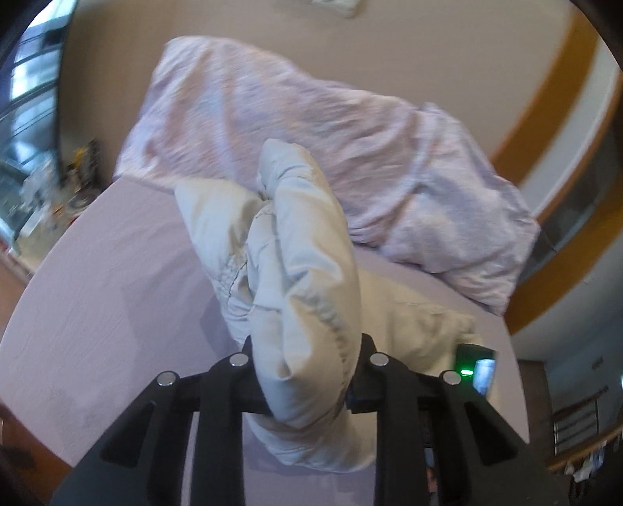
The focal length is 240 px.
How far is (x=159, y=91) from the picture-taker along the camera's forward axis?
1.084ft

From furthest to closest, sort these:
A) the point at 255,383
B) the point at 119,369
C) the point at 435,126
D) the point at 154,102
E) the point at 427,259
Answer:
the point at 427,259 → the point at 435,126 → the point at 154,102 → the point at 119,369 → the point at 255,383

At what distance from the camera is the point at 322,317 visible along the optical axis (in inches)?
2.90

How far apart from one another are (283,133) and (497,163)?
1.958 feet

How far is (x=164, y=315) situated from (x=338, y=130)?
40.7 cm

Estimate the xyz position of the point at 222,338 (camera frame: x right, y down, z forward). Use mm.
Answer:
(-112, 107, 276)

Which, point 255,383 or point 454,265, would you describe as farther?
point 454,265

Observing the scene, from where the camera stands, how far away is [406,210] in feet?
1.65

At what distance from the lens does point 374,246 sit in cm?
54.1

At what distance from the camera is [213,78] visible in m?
0.33

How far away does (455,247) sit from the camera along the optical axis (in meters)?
0.52

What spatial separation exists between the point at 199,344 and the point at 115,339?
0.11m

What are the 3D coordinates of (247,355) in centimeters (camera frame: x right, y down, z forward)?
(-2.2, 3.6, 7.7)

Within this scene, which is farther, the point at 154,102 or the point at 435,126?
the point at 435,126

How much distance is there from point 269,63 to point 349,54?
0.19 meters

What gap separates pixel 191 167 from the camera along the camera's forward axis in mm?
397

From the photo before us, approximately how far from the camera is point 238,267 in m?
0.12

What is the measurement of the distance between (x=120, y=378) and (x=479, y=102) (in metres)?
0.88

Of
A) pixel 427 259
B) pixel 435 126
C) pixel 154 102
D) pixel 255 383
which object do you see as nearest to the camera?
pixel 255 383

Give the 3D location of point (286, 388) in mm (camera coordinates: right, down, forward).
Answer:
(-7, 38, 60)

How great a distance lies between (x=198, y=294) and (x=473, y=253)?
61.5cm

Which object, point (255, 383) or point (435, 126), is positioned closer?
point (255, 383)

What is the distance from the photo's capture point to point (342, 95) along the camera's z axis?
0.37 meters
